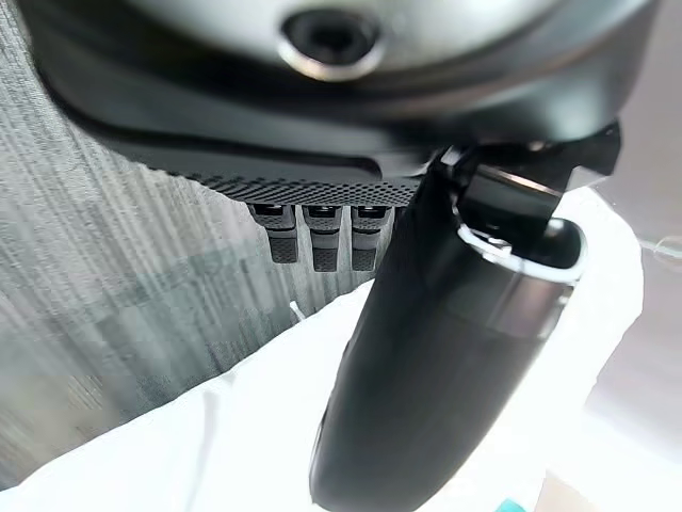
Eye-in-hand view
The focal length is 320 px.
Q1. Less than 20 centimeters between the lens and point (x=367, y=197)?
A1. yes

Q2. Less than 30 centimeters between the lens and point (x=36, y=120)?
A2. no

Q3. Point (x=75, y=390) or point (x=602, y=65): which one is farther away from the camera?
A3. point (x=75, y=390)

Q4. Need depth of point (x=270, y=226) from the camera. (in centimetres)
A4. 15.1

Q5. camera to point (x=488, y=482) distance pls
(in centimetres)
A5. 39.7

